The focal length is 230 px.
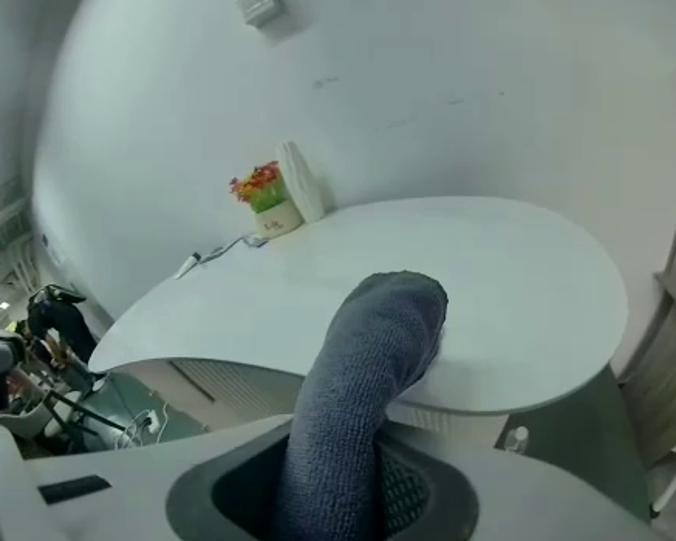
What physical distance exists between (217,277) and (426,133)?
23.75 inches

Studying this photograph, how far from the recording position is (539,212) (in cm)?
29.8

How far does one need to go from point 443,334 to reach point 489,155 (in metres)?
0.511

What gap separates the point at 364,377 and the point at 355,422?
0.64 inches

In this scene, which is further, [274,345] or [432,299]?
[274,345]

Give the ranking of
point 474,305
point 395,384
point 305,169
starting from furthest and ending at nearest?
point 305,169
point 474,305
point 395,384

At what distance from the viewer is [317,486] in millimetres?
58

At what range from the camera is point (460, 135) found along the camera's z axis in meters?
0.475

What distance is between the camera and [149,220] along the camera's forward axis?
3.090 ft

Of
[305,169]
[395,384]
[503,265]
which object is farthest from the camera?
[305,169]

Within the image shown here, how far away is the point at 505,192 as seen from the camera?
49.9 centimetres

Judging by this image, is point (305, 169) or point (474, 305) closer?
point (474, 305)

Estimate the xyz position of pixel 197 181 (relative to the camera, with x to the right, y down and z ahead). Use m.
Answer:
(-0.499, -0.334, 0.753)

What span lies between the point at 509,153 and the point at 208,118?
82.1cm

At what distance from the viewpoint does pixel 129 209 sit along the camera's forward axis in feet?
3.111

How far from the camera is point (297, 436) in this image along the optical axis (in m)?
0.070

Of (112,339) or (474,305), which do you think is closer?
(474,305)

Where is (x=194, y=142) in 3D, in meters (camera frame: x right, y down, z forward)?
(-0.470, -0.441, 0.672)

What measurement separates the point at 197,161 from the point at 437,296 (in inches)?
34.92

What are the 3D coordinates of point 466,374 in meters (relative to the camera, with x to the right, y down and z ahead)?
(0.089, 0.069, 0.139)

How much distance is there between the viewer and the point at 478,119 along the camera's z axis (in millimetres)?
443

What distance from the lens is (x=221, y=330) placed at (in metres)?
0.305

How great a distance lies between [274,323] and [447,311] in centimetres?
19.5
